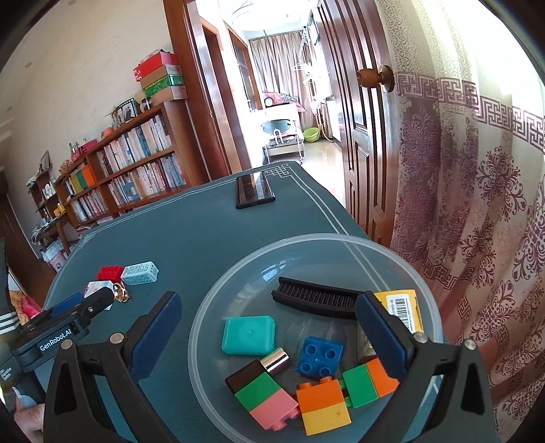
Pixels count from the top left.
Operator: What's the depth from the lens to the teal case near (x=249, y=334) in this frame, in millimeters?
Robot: I'd say 178 mm.
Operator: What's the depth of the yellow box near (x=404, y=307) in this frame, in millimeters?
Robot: I'd say 124 mm.
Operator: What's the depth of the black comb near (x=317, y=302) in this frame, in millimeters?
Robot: I'd say 190 mm.
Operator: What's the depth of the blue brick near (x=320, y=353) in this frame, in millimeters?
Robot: I'd say 140 mm.
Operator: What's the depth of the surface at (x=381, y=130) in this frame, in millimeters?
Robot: I'd say 490 mm.
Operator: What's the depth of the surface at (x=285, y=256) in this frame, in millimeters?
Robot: I'd say 235 mm.
